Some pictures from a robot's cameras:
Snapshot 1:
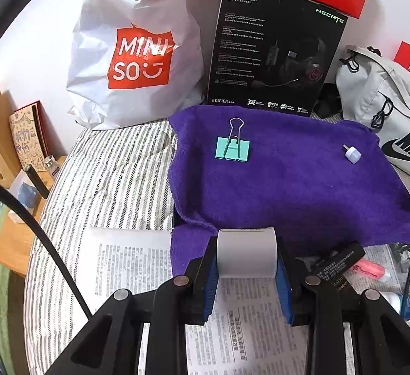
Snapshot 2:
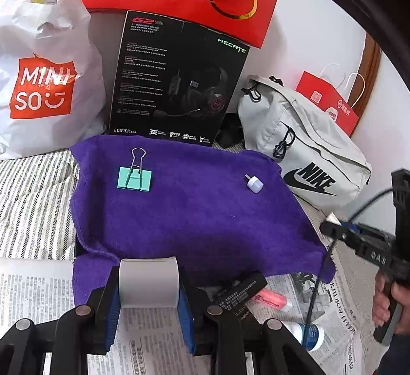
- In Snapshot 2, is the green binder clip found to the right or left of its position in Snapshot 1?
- Left
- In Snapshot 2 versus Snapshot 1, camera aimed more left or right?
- Right
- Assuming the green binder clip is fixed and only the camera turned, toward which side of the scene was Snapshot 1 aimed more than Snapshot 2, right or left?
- Left
